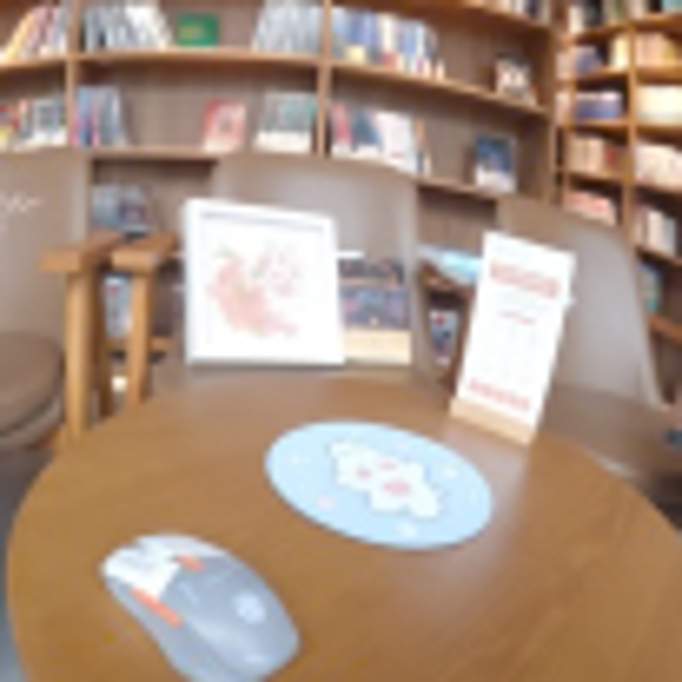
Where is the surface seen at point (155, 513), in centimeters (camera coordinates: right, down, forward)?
(-13.2, 12.2, 38.7)

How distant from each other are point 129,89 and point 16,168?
1.100m

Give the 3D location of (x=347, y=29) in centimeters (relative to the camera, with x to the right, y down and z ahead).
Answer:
(8.8, -111.7, 183.8)

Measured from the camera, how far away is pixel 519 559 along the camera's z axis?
413 millimetres

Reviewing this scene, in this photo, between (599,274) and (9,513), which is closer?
(9,513)

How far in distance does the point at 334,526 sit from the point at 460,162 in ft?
7.029

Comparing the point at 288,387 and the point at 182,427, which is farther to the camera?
the point at 288,387

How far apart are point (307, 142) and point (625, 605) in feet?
5.996

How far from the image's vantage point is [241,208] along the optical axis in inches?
39.93

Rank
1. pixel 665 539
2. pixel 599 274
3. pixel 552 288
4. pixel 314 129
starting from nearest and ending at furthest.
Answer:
1. pixel 665 539
2. pixel 552 288
3. pixel 599 274
4. pixel 314 129

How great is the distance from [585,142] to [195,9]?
255.7cm

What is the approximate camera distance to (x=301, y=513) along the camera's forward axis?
1.385 ft

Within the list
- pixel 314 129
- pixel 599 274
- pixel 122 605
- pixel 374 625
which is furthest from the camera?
pixel 314 129

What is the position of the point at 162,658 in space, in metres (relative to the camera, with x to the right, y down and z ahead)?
(-0.091, 0.166, 0.262)

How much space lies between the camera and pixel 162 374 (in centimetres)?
90.3

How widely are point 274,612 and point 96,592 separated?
11.4 cm

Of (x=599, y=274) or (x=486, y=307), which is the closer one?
(x=486, y=307)

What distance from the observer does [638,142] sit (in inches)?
113.50

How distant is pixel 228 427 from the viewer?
1.775ft

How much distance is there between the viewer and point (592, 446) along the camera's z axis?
930mm

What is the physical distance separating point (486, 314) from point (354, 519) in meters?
0.318

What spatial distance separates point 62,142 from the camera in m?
1.830

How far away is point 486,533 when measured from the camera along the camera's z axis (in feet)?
1.450
